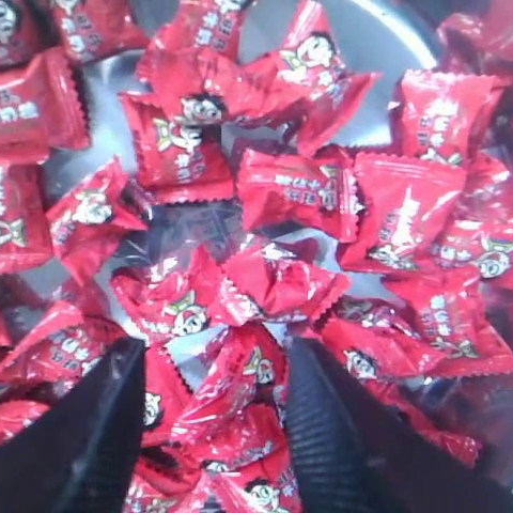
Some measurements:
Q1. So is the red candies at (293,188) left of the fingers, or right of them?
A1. From what I can see, right.

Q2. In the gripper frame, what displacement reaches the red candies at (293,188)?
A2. You'd move 2.1 cm right, 3.2 cm up and 4.2 cm forward.

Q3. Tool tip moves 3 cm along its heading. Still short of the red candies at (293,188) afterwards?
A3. Yep.

